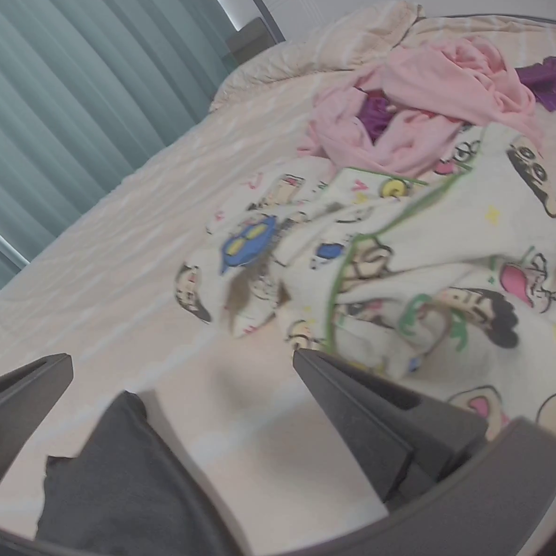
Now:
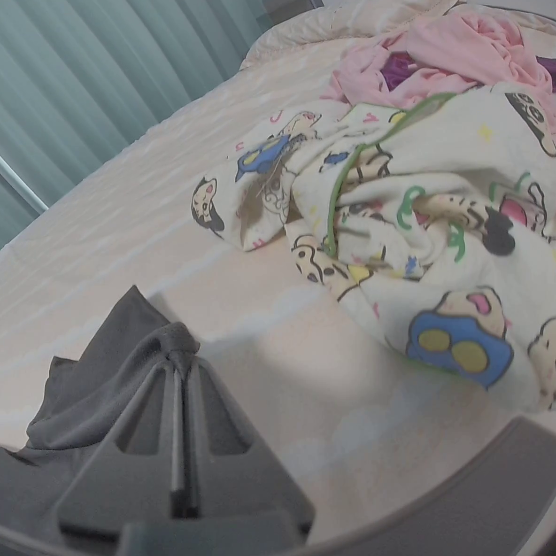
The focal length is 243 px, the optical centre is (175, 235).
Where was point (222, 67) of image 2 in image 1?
[192, 109]
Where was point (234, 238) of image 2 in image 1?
[222, 328]
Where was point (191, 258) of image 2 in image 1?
[180, 344]
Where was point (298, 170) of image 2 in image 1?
[288, 261]
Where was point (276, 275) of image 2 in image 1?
[272, 367]
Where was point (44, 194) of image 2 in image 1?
[23, 248]
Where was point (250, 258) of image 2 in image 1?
[242, 344]
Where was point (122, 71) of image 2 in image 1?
[95, 121]
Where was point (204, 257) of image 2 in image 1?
[193, 343]
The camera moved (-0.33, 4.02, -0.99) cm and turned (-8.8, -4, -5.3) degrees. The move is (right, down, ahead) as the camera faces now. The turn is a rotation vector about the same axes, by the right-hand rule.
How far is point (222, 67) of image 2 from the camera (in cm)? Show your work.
Same point in image 1: (192, 109)
Lens distortion: too large to triangulate
Depth by eye ≈ 114.0 cm
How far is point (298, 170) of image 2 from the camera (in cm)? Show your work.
Same point in image 1: (288, 261)
Lens distortion: too large to triangulate
Depth by eye ≈ 13.2 cm
